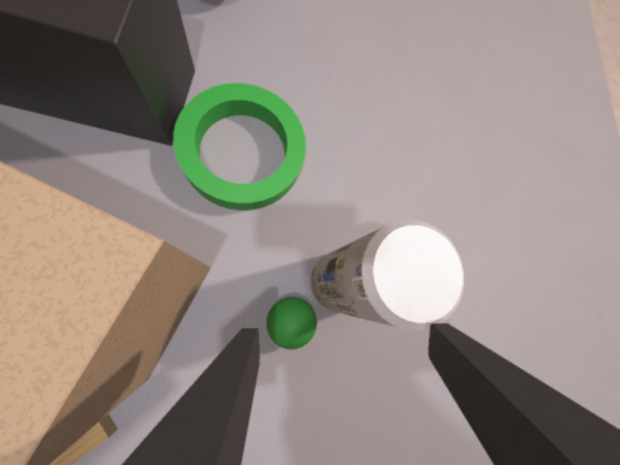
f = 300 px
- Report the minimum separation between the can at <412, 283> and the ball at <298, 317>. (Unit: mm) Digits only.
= 9
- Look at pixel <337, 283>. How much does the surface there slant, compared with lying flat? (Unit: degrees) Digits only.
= 90
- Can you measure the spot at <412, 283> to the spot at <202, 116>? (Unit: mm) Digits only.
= 213
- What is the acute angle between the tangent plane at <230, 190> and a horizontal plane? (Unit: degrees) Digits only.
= 0
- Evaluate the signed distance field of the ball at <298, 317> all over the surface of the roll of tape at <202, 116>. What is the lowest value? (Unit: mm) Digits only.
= 80
